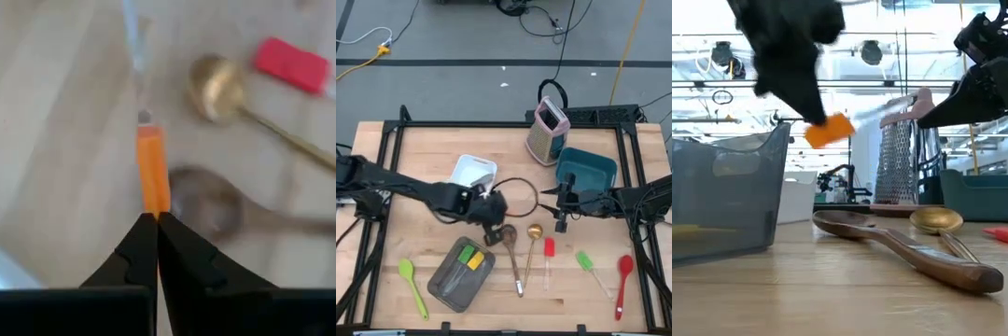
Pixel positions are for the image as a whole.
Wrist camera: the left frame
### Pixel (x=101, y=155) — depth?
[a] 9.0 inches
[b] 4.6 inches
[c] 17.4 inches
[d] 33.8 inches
a

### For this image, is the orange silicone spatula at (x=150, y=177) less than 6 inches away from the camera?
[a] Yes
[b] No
a

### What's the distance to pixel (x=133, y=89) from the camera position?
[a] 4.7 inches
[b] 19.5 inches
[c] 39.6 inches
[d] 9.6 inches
d

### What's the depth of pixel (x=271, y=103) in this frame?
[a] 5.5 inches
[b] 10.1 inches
b

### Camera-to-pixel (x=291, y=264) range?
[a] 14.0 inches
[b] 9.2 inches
b

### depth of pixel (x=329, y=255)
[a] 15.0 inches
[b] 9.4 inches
b

